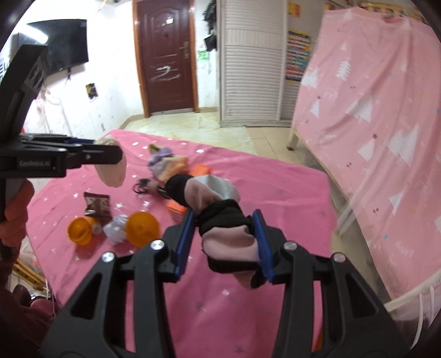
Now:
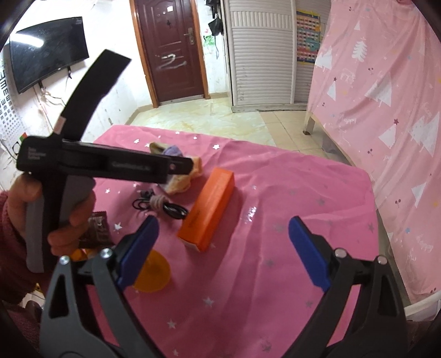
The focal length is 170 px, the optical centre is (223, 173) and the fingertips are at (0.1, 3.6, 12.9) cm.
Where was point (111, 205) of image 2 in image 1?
[113, 190]
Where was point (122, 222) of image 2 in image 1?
[123, 202]
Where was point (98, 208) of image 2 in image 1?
[102, 193]
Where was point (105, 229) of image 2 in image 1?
[108, 207]
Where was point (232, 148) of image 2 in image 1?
[212, 152]
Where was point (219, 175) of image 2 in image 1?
[199, 168]
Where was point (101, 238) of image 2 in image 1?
[105, 213]
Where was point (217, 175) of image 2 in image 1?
[198, 169]
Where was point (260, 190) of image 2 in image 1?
[231, 182]
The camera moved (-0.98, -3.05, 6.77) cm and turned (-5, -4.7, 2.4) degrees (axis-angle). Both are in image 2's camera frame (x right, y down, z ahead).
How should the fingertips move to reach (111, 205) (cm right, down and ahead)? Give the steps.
Match in image 1: (113, 190)
Lens distortion: too large to triangulate
Depth ≈ 19.9 cm
Right of the camera ≈ -15.9 cm
Down from the camera ≈ 4.5 cm
Offset = (right, down, depth) - fingertips = (-15.9, 4.5, 19.9) - (0.1, 3.6, 12.9) = (-16.0, 0.9, 7.0) cm
Between the fingers? no
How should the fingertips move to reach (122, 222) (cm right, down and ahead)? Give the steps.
Match in image 1: (123, 202)
Lens distortion: too large to triangulate
Depth ≈ 17.9 cm
Right of the camera ≈ -12.6 cm
Down from the camera ≈ 6.1 cm
Offset = (right, down, depth) - fingertips = (-12.6, 6.1, 17.9) - (0.1, 3.6, 12.9) = (-12.7, 2.5, 5.0) cm
Between the fingers? no
